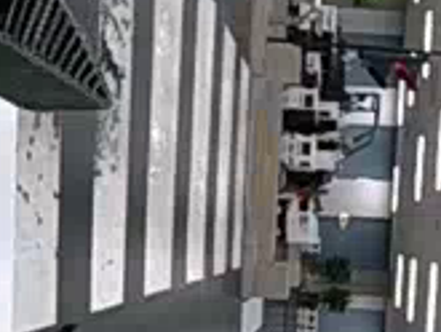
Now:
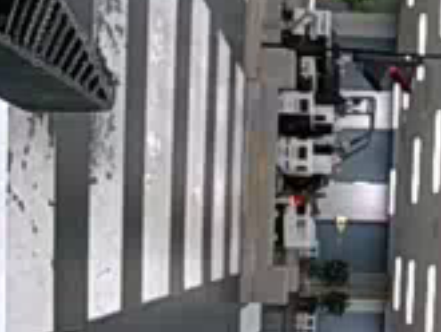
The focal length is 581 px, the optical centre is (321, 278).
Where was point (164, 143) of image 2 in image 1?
[169, 136]
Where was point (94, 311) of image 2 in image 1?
[97, 303]
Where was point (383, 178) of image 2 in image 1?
[386, 175]
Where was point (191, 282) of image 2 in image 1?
[193, 276]
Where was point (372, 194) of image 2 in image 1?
[375, 191]
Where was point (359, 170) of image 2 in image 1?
[362, 166]
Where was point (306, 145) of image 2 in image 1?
[309, 141]
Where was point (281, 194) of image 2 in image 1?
[284, 189]
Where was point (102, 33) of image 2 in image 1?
[108, 26]
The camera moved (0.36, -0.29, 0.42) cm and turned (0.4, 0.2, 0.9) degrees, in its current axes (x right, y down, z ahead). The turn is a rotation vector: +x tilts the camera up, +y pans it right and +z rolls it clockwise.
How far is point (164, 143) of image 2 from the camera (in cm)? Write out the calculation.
Same point in image 1: (169, 136)
Lens distortion: small
Corrected for the turn = (169, 136) rotated by (-0.4, -0.2, -0.9) degrees = (165, 143)
Shift in x = 165 - 164 = 1 px, too small to triangulate
Depth by eye ≈ 359.4 cm
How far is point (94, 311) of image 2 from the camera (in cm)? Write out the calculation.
Same point in image 1: (97, 303)
Lens distortion: small
Corrected for the turn = (97, 303) rotated by (-0.4, -0.2, -0.9) degrees = (95, 311)
Shift in x = 95 - 94 = 1 px, too small to triangulate
Depth by eye ≈ 268.3 cm
